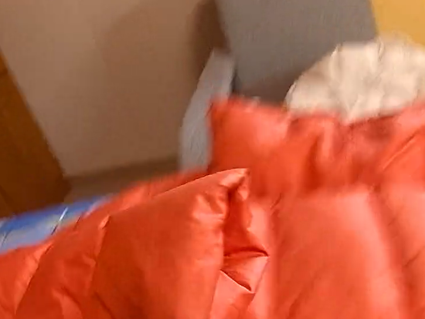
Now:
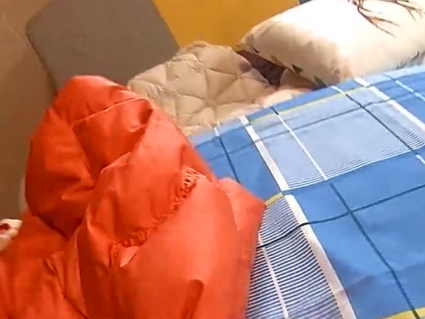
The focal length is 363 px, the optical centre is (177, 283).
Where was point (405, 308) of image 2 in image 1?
out of view
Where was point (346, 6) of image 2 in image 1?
out of view
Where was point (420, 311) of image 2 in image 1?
out of view
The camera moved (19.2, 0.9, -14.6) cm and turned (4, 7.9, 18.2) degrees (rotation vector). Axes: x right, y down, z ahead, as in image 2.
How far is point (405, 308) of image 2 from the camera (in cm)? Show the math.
Same point in image 1: out of view, so can't triangulate
Estimated depth ≈ 18.8 cm
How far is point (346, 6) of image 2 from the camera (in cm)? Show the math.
Same point in image 1: out of view, so can't triangulate
Estimated depth ≈ 53.0 cm
